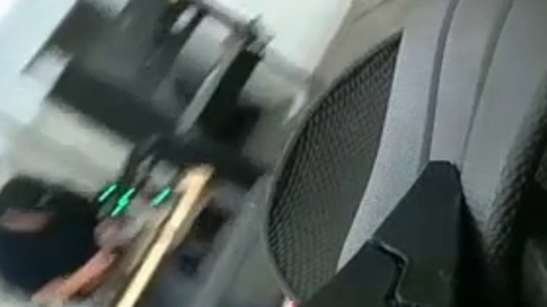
Question: Is the point at (x=174, y=38) located more distant from the camera compared to the point at (x=491, y=20)? Answer yes or no.
Answer: yes

Question: Between the point at (x=77, y=10) and the point at (x=174, y=38), what's the distance?
Answer: approximately 106 cm

Question: So how far away from us is the point at (x=213, y=126) in this picture?
Answer: approximately 346 cm

Question: How far does the point at (x=63, y=237) lie from the point of view of this shot?
Answer: approximately 340 cm

